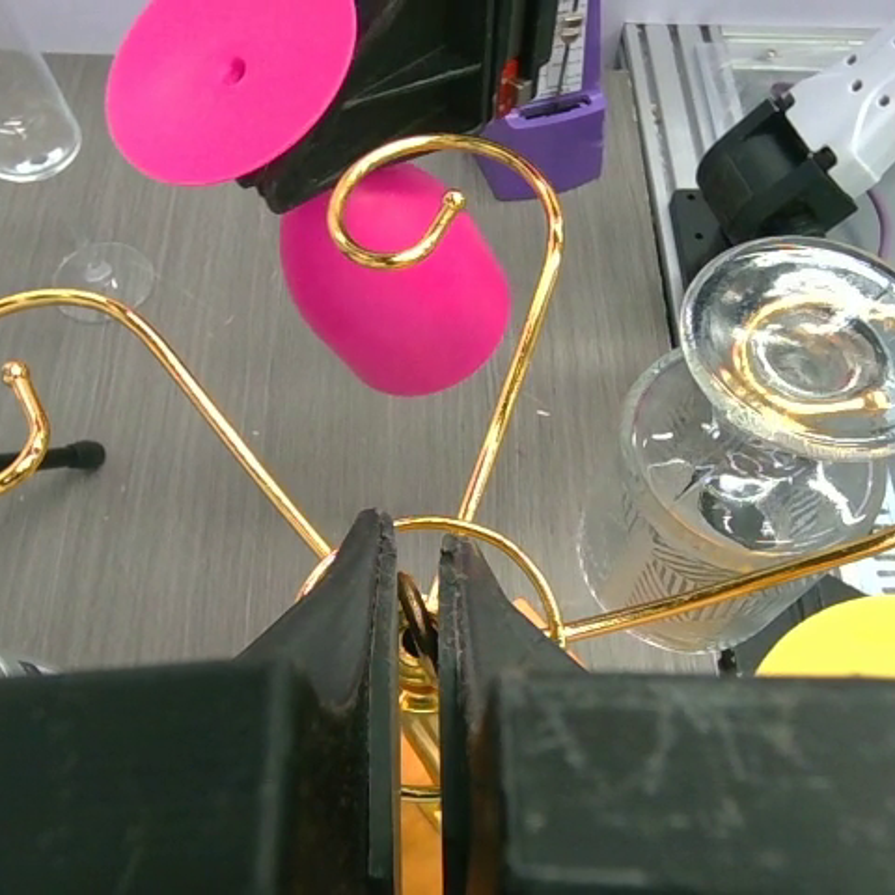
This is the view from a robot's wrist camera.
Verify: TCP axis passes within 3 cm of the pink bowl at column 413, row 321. No
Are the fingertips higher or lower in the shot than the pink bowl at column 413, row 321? Lower
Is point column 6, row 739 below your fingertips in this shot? Yes
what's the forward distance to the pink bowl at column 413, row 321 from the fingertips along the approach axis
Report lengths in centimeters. 15.0 cm
